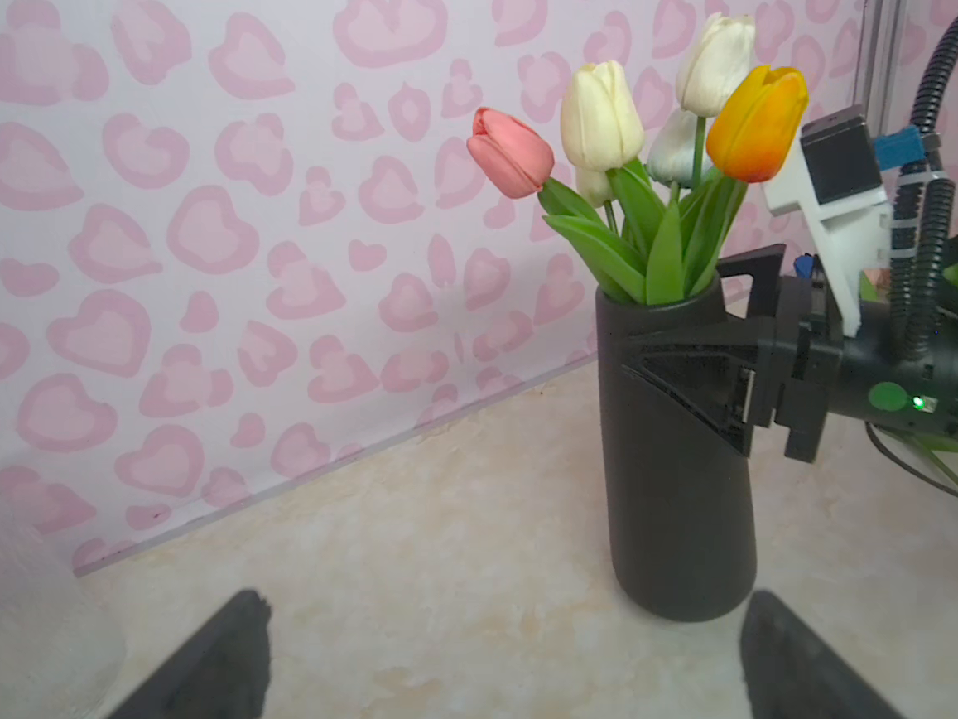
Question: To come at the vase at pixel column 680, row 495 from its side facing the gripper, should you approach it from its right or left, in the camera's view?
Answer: Left

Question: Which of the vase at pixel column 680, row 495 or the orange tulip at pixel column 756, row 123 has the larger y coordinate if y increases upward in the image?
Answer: The orange tulip

